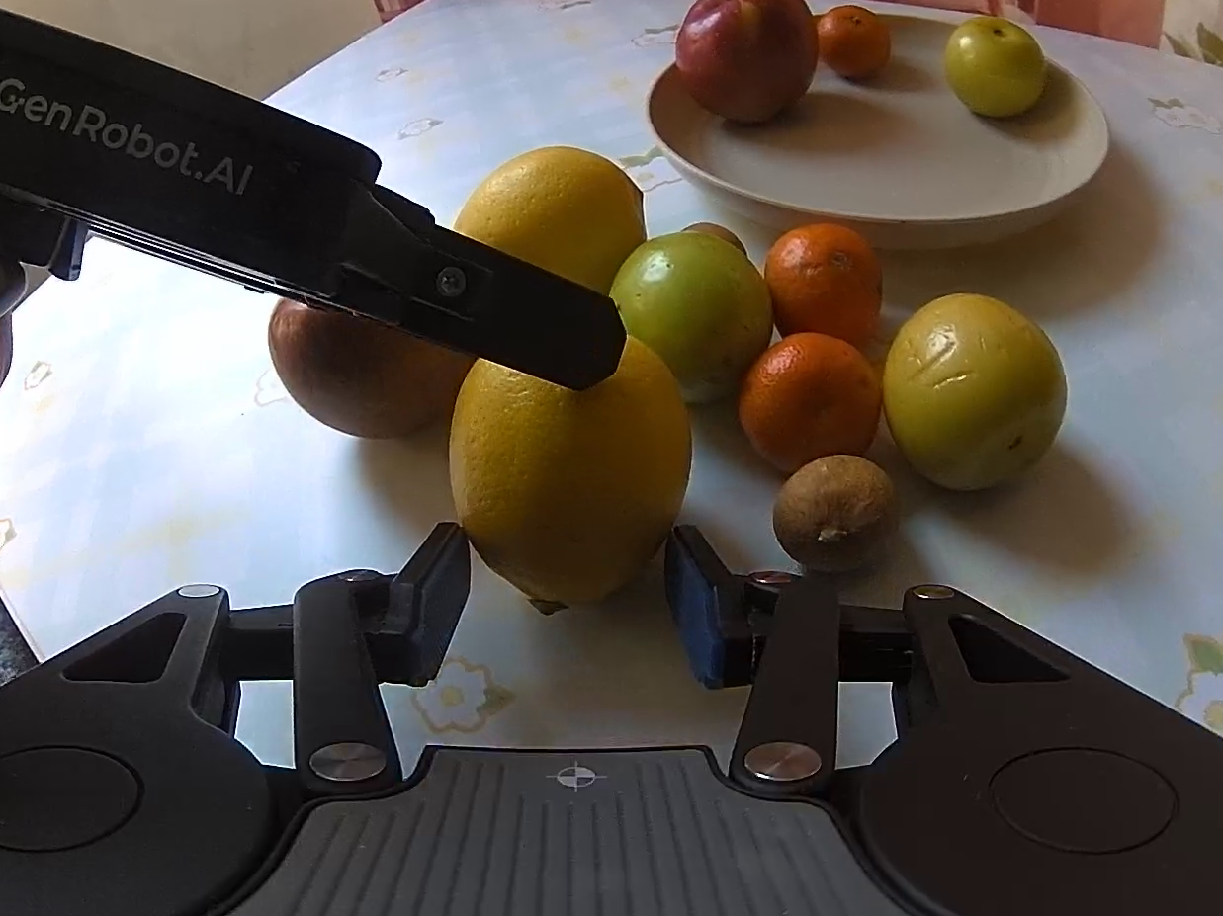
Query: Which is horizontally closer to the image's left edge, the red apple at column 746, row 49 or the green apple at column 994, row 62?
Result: the red apple
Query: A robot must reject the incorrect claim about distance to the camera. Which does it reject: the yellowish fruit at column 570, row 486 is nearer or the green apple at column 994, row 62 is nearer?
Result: the green apple is nearer
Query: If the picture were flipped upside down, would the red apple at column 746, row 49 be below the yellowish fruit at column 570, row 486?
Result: yes
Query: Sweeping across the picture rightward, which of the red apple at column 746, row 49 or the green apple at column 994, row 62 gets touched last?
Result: the green apple
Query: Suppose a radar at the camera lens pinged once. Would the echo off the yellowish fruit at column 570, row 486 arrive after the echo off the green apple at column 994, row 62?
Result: no
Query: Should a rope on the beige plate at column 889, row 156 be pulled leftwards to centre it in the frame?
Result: yes
